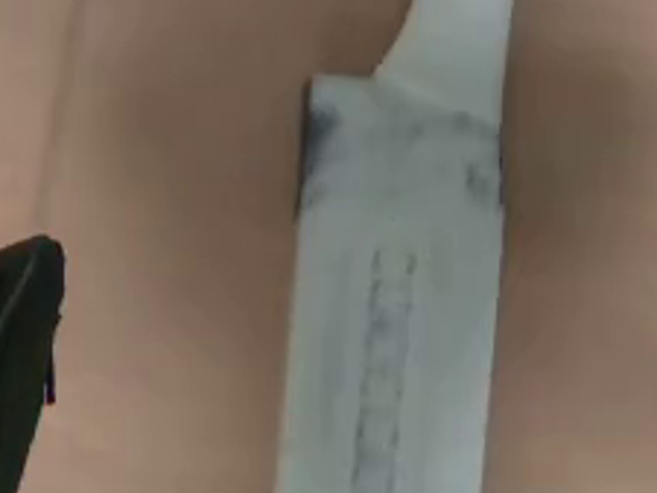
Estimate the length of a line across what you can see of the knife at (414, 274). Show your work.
Real size ~ 4.2 cm
Endpoints: (297, 263), (497, 282)
Apparent size = sqrt((497 - 297)**2 + (282 - 263)**2) = 201 px
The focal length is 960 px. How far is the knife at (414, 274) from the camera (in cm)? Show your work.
Distance from the camera = focal length * real size / apparent size = 960 * 4.2 / 201 = 20.1 cm
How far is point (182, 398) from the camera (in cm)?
20.5
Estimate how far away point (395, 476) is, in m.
0.19
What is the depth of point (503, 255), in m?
0.21
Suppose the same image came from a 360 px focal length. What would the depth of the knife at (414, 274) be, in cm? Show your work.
Distance from the camera = focal length * real size / apparent size = 360 * 4.2 / 201 = 7.5 cm
